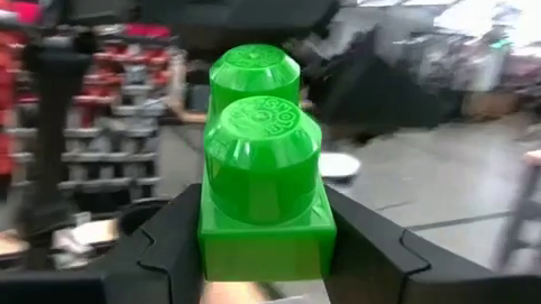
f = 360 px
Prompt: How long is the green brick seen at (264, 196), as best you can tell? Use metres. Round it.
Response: 0.06 m

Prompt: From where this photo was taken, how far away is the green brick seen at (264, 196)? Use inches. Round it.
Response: 3 in

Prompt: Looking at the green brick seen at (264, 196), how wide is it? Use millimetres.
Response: 25 mm

